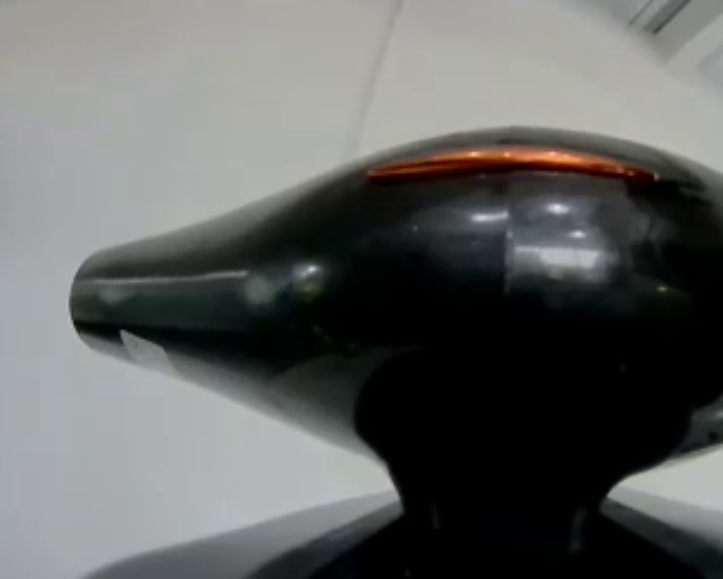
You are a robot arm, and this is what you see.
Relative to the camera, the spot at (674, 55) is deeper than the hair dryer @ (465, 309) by 81.8 cm.
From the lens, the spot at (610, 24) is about 93.9 cm away.
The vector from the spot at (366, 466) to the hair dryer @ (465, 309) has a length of 65.0 cm.
